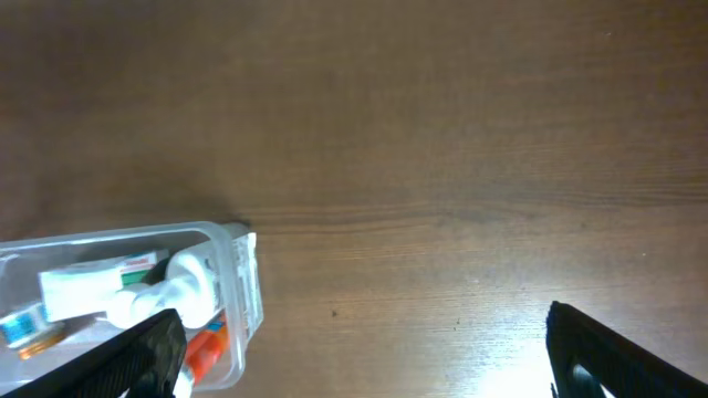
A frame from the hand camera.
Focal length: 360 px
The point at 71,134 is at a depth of 0.381 m.
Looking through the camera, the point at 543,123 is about 0.353 m away.
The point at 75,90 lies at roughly 0.379 m from the camera.
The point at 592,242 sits 0.353 m from the camera.
